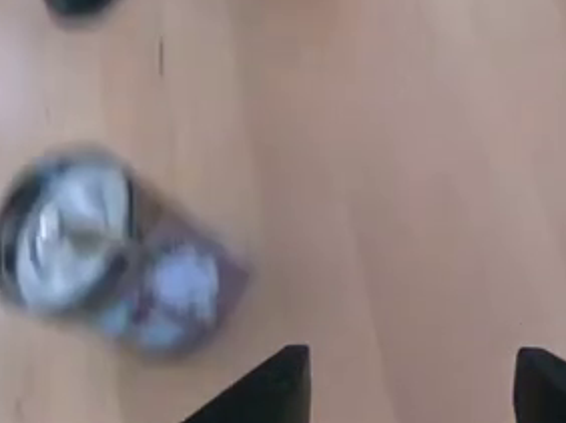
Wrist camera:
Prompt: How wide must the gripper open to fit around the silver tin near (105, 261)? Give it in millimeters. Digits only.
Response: 64

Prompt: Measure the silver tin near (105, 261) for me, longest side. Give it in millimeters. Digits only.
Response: 113

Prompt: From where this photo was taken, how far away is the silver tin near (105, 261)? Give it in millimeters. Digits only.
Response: 261

